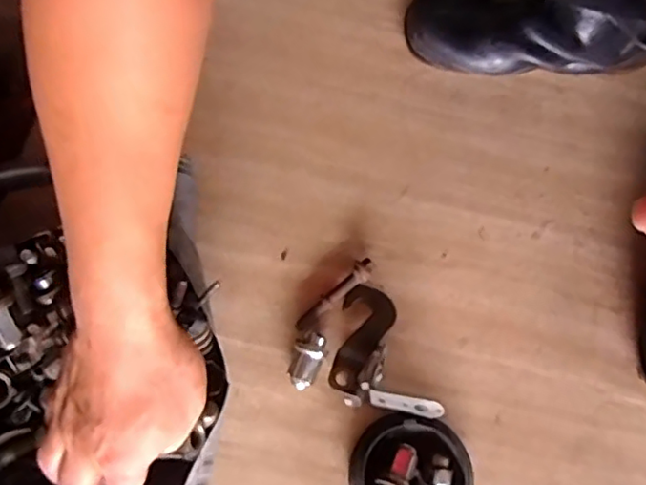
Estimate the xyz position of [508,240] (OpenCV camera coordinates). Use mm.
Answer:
(167, -2, 549)

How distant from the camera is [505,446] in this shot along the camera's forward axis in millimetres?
493

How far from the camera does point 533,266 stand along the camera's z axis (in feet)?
1.78

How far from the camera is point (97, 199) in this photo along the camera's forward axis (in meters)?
0.29

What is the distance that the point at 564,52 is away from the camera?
0.55 meters

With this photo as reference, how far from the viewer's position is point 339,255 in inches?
21.03

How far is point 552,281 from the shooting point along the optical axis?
21.23 inches

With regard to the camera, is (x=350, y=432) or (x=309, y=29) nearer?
(x=350, y=432)

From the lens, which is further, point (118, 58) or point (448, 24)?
point (448, 24)

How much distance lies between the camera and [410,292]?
526mm

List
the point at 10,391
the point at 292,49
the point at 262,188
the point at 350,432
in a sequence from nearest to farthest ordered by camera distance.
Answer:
the point at 10,391 → the point at 350,432 → the point at 262,188 → the point at 292,49

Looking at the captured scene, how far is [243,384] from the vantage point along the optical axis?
0.49m

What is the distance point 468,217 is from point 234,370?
0.815 ft

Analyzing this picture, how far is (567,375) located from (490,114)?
25.1cm

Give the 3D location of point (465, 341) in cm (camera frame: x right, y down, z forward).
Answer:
(12.1, 8.4, 51.9)

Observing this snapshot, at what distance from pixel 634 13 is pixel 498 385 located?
0.31 m

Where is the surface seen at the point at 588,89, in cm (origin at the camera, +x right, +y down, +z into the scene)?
(26.1, -15.1, 60.3)

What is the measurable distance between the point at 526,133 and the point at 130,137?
0.41m

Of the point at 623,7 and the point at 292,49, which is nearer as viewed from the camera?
the point at 623,7

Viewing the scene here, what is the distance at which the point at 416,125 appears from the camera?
0.58 m

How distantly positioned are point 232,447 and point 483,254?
270 mm

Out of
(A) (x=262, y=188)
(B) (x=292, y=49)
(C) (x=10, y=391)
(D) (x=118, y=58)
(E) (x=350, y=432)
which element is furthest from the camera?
(B) (x=292, y=49)

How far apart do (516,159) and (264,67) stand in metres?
0.25
